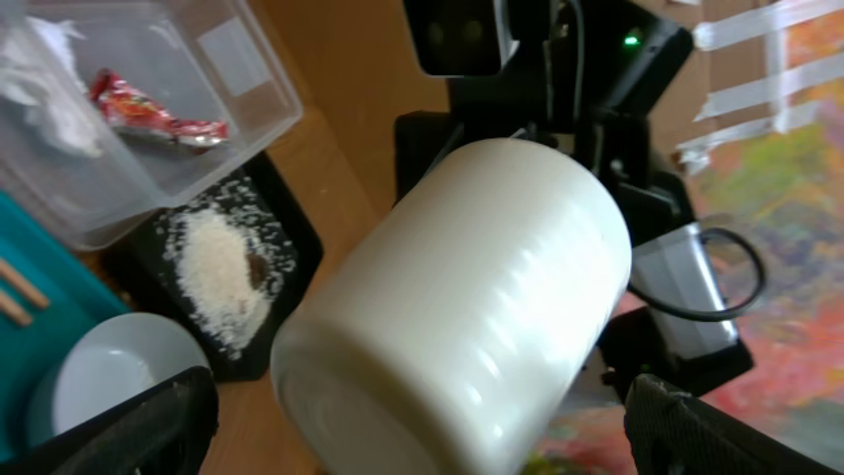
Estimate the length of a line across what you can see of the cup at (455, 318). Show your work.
Actual span ≈ 6.4 cm
Edges: (369, 235), (554, 412)
Span in pixels = sqrt((554 - 369)^2 + (412 - 235)^2) = 256 px
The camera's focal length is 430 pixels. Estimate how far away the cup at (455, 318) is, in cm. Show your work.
Distance from the camera = focal length * actual span / span in pixels = 430 * 6.4 / 256 = 10.8 cm
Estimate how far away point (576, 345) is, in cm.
11.1
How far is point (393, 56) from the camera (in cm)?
81.8
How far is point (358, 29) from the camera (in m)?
0.80
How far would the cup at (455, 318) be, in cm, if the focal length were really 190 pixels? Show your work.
Distance from the camera = focal length * actual span / span in pixels = 190 * 6.4 / 256 = 4.8 cm
